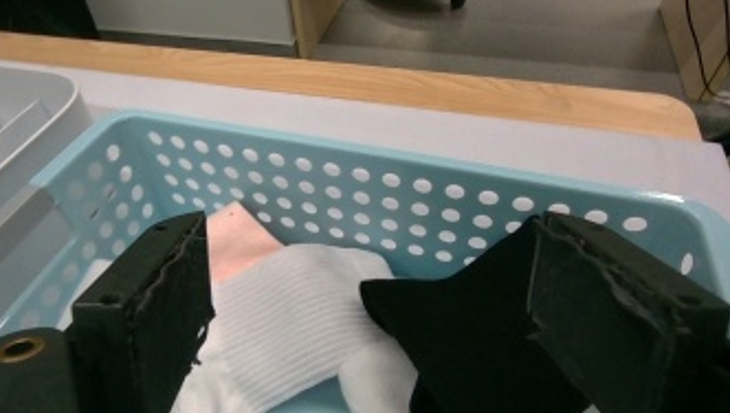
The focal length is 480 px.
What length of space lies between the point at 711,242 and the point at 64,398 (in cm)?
21.0

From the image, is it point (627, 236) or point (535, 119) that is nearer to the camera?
point (627, 236)

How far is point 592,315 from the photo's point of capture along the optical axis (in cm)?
8.3

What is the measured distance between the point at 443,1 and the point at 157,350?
6.369ft

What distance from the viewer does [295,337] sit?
21.6 centimetres

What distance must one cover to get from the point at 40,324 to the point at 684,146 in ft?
1.343

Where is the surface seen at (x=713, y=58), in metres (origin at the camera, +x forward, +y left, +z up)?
(1.315, -0.903, 0.386)

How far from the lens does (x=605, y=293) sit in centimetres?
8.0

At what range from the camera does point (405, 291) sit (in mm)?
206

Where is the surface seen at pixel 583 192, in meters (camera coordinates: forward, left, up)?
(0.204, -0.090, 0.006)

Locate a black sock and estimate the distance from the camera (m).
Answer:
[462,370], 0.164 m

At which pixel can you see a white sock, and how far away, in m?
(289, 328), 0.219 m

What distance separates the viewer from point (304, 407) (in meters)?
0.221

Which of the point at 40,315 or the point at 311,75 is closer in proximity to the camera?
the point at 40,315

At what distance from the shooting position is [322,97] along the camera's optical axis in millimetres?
397

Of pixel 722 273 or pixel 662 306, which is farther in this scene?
pixel 722 273

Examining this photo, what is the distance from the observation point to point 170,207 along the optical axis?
0.296 metres

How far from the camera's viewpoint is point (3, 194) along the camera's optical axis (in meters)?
0.235

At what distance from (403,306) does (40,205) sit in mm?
176
